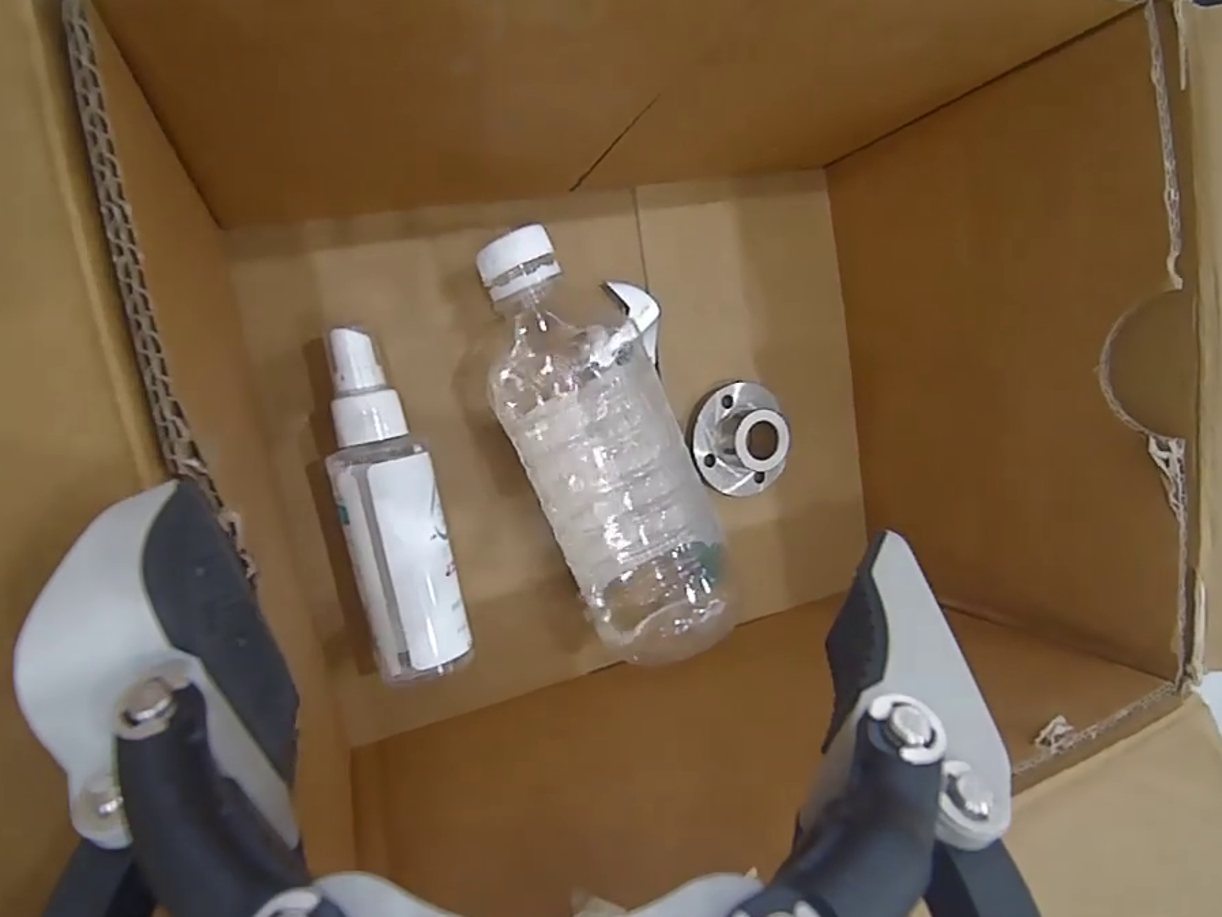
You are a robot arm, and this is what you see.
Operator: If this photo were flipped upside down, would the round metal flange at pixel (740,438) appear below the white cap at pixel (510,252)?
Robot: no
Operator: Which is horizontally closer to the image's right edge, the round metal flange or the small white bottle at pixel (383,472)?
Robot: the round metal flange
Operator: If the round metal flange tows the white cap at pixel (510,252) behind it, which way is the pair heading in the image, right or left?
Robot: right
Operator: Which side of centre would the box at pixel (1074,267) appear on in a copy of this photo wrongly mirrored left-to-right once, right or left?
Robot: left
